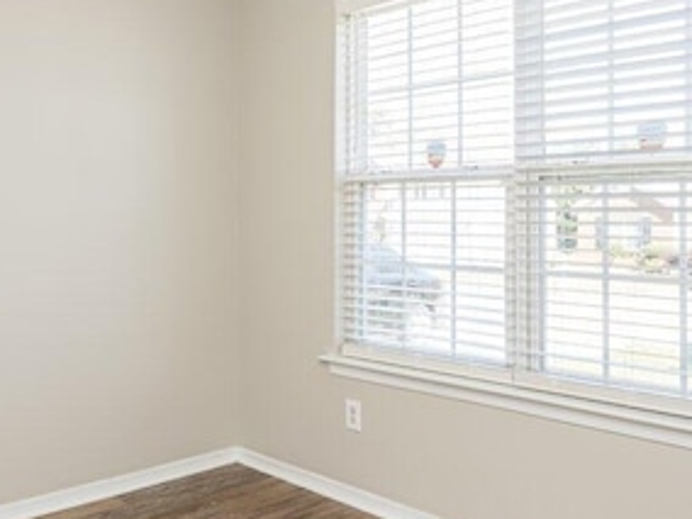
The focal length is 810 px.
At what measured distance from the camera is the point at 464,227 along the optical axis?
126 inches

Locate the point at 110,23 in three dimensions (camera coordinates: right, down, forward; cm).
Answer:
(-104, -105, 343)

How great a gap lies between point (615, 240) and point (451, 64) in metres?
0.92

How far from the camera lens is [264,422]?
13.0 feet

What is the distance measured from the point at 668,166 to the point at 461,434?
4.02 feet

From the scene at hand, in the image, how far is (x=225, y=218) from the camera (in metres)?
3.98

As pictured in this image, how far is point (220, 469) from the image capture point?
12.9ft

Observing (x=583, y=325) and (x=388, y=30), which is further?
(x=388, y=30)

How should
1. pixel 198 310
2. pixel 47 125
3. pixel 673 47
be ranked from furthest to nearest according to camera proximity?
pixel 198 310, pixel 47 125, pixel 673 47

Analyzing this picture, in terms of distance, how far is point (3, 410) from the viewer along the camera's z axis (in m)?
3.12

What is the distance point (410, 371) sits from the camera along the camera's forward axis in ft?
11.0

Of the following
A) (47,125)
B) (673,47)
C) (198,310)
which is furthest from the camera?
(198,310)

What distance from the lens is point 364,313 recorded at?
3.57m

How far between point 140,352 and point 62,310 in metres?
0.46

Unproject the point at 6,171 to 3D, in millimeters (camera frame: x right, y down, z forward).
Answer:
(-1370, -353, 3087)

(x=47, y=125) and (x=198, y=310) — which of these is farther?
(x=198, y=310)

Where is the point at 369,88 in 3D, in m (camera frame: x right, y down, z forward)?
(0.09, -0.74, 3.49)

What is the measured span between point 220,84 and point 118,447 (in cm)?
179

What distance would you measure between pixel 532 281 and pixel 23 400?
2034mm

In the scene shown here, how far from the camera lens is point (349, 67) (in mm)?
3544

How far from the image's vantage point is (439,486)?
327 centimetres

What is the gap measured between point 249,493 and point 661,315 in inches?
74.1
